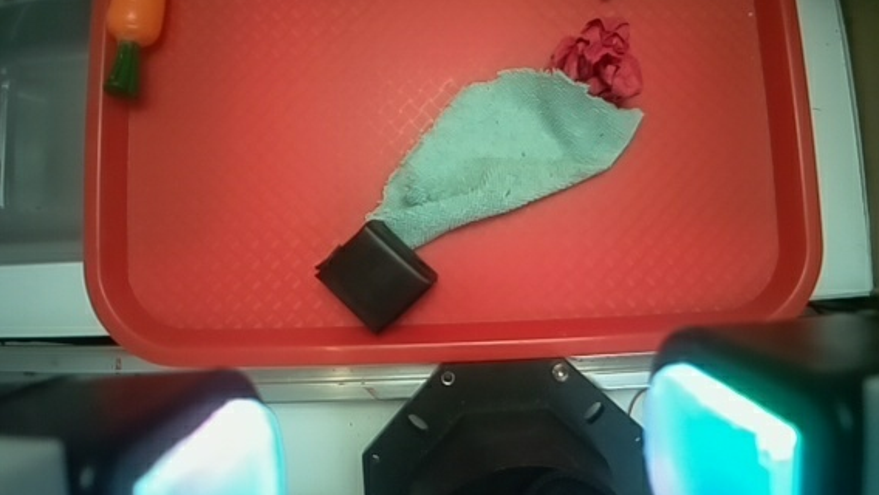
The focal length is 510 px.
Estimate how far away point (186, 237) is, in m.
0.288
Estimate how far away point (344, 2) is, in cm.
29.8
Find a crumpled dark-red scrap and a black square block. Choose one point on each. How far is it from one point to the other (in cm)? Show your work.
Crumpled dark-red scrap: at (602, 58), depth: about 27.0 cm
Black square block: at (375, 276), depth: about 27.4 cm
Gap across the image: about 16.8 cm
Depth gap = 27.4 - 27.0 = 0.4 cm
Distance = sqrt(gap across the image^2 + depth gap^2) = sqrt(16.8^2 + 0.4^2) = 16.8 cm
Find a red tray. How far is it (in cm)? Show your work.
Location: (463, 342)
Edge pixels: (89, 109), (807, 94)
Apparent span = sqrt((807 - 89)^2 + (109 - 94)^2) = 718 px
True span: about 41.7 cm
Depth = focal length * true span / apparent span = 510 * 41.7 / 718 = 29.6 cm
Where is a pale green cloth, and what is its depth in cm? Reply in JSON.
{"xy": [502, 158], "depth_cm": 29.3}
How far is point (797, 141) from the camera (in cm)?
28.7
